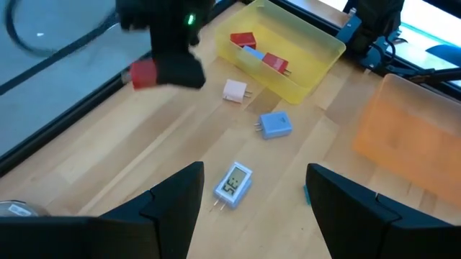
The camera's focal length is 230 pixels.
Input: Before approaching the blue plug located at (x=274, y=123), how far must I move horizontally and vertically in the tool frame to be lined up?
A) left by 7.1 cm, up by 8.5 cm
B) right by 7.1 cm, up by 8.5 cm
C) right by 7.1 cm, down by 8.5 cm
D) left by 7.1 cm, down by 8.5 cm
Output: C
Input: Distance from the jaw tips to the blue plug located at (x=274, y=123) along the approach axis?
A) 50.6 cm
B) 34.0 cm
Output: B
